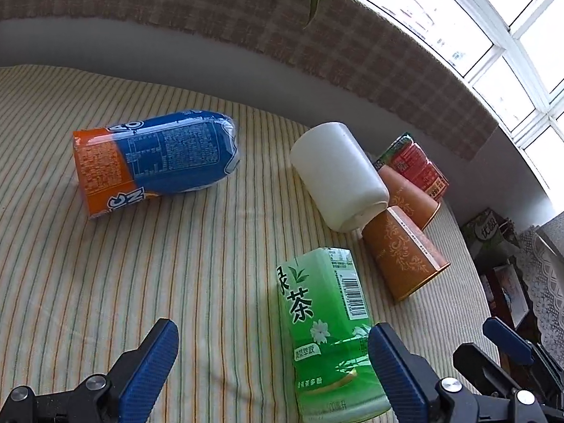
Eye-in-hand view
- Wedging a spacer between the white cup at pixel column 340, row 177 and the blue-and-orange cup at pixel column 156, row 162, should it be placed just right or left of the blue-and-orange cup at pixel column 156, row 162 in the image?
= right
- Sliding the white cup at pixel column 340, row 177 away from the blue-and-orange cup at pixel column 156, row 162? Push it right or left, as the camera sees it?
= right
